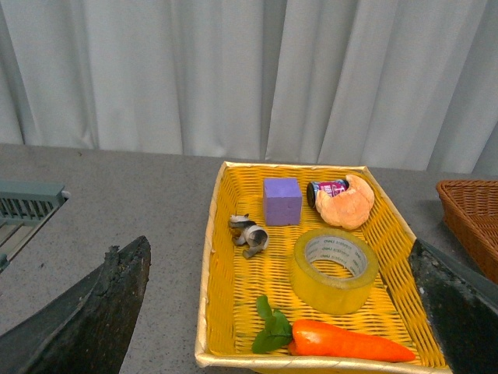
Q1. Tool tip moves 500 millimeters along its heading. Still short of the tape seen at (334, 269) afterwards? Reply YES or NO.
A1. NO

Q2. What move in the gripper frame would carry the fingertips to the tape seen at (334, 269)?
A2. 4.6 inches to the right, then 10.2 inches down, then 10.2 inches forward

